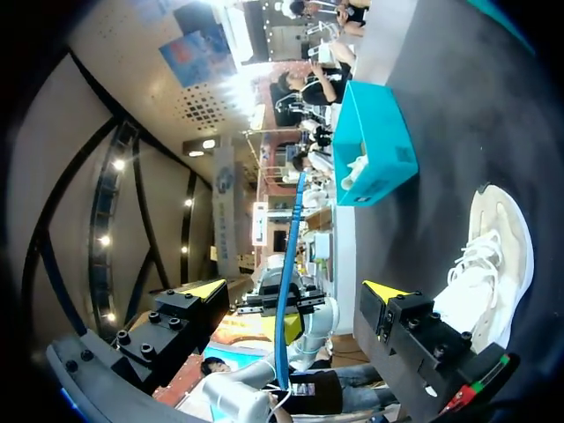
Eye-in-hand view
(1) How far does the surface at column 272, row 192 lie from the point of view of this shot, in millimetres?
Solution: ~7008 mm.
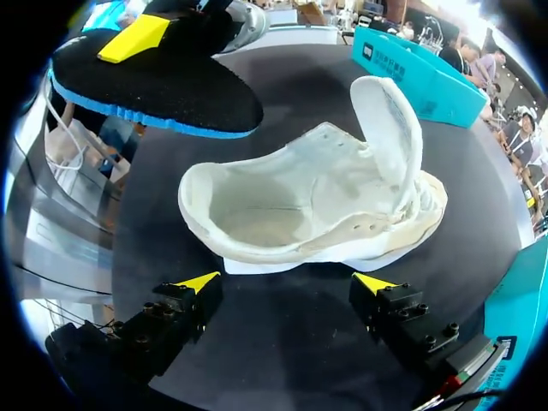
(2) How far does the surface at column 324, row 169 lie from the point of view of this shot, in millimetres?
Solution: ~150 mm.
